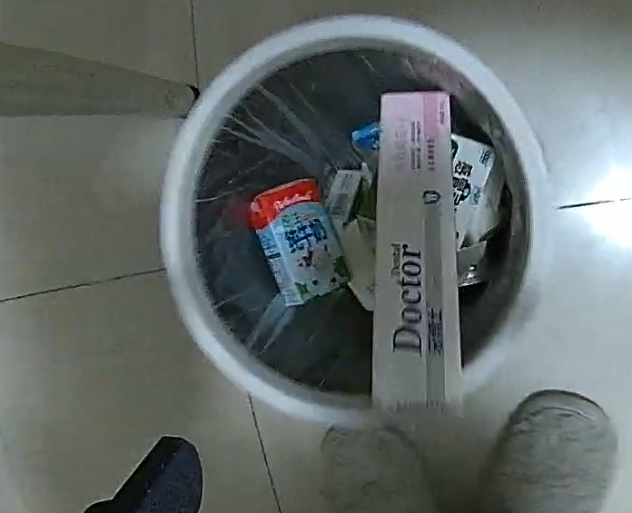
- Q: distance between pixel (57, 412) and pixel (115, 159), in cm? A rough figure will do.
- 32 centimetres.
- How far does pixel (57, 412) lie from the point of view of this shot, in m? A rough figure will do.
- 0.62 metres.
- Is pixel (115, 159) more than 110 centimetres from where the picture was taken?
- No.
